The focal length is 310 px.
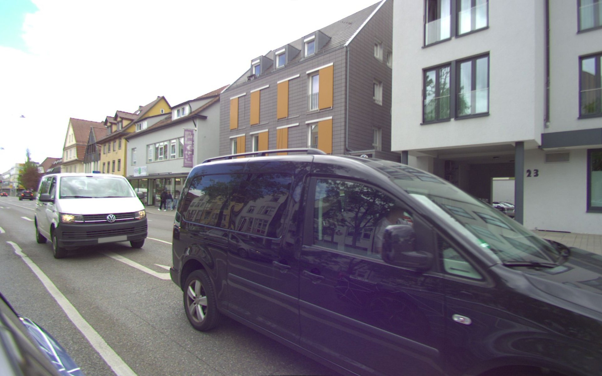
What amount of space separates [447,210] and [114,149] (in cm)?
4825

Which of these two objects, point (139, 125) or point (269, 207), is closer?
point (269, 207)

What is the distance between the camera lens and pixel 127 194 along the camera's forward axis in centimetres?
820

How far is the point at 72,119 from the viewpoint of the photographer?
5973 centimetres

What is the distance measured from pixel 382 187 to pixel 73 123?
2844 inches

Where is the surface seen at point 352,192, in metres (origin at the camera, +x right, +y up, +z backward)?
(0.38, -0.04, -2.10)

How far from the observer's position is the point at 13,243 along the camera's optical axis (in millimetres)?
8873

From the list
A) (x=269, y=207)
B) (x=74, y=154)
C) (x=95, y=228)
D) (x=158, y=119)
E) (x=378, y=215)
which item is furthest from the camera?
(x=74, y=154)

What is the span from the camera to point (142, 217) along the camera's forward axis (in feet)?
25.6

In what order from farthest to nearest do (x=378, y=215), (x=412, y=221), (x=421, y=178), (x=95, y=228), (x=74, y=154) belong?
(x=74, y=154) > (x=95, y=228) > (x=412, y=221) > (x=378, y=215) > (x=421, y=178)

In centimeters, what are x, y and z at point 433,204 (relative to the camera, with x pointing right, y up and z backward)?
(78, -10, -179)

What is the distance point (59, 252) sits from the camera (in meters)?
6.83

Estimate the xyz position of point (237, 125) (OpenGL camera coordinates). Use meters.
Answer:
(-4.23, 4.27, -22.37)

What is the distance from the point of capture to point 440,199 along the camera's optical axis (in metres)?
1.82

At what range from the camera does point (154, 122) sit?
35.6m

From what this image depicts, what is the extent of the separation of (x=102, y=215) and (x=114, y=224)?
294 mm

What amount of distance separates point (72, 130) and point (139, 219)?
63571 millimetres

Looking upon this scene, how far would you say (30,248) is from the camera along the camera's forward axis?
26.9 ft

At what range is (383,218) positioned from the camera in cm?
278

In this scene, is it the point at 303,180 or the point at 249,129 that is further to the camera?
the point at 249,129

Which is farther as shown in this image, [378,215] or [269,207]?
[269,207]

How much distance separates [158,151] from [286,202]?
33.3 m

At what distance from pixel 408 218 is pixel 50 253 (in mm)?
8219
